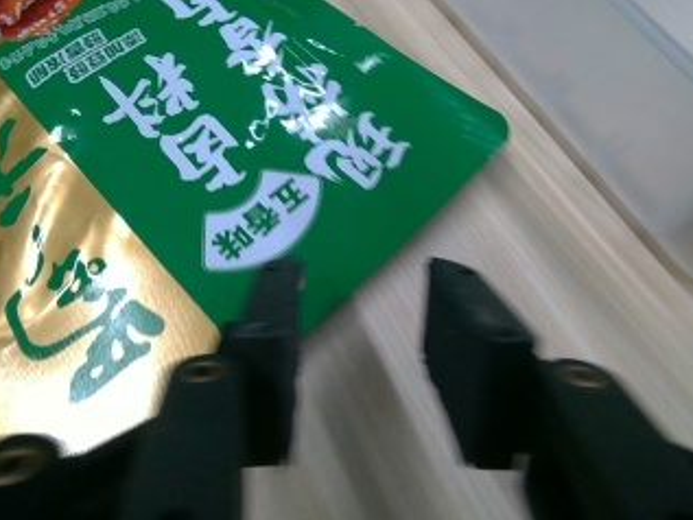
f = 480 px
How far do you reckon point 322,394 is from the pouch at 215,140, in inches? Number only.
3.1
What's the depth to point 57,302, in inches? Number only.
4.7
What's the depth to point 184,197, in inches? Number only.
5.2
